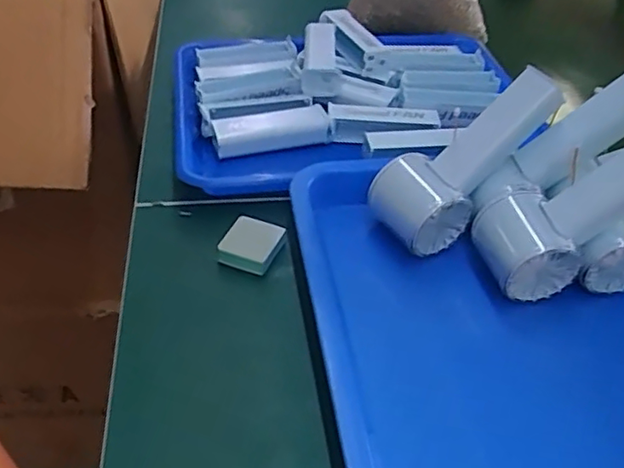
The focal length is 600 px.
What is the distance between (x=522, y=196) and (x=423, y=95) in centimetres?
19.2

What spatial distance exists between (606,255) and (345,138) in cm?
24.6

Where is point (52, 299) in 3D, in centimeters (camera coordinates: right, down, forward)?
(-34.0, 8.5, 78.7)

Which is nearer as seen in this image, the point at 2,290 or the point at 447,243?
the point at 447,243

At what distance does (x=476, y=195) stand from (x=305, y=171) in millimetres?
130

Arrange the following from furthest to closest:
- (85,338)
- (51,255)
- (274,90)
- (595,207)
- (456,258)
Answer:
(85,338) > (51,255) > (274,90) > (456,258) > (595,207)

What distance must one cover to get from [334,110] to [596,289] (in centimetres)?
26.7

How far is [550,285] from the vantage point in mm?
411

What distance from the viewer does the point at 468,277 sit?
0.432 meters

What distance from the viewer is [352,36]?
62.1 cm

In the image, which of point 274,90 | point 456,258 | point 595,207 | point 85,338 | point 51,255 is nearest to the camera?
point 595,207

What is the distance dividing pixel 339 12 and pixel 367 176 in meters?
0.261

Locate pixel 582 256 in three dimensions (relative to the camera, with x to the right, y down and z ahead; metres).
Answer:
(0.176, 0.015, 0.392)

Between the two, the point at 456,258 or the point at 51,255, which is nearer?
the point at 456,258

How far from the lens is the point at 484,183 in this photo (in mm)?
438

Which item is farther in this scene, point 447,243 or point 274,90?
point 274,90

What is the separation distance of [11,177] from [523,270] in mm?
430

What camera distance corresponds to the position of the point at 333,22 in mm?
634

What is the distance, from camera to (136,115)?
0.622 meters

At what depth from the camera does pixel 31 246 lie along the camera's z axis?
2.434 ft

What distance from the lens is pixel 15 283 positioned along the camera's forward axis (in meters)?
0.779

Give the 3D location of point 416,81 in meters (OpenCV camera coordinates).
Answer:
(0.103, -0.150, 0.591)

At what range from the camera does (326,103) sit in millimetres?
551
